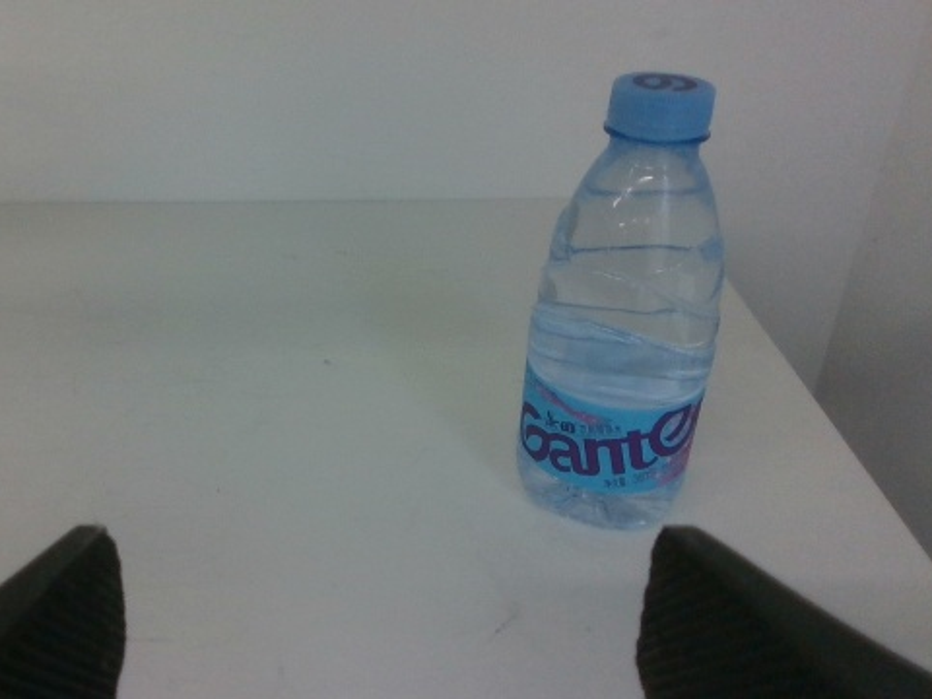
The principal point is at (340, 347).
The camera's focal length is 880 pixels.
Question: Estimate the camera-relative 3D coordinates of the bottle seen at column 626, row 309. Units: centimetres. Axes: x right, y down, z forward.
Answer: 9.5, -1.3, 29.3

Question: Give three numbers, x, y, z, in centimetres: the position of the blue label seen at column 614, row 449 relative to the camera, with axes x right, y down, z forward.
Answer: 9.8, 3.6, 31.5

